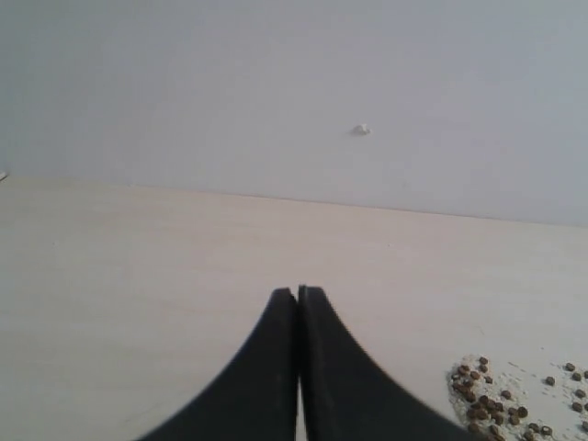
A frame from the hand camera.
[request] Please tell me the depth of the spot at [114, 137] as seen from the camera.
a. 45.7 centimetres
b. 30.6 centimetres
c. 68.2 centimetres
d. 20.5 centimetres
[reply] c
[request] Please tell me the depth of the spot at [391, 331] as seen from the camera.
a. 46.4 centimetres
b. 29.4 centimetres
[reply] a
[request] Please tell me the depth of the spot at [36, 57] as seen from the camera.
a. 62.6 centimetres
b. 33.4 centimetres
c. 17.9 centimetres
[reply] a
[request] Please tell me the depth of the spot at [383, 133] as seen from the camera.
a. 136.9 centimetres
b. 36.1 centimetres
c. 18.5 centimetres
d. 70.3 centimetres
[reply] d
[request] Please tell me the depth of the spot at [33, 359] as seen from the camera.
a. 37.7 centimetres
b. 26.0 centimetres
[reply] a
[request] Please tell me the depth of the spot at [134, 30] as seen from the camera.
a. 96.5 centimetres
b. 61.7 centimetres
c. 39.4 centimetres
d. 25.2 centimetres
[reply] b
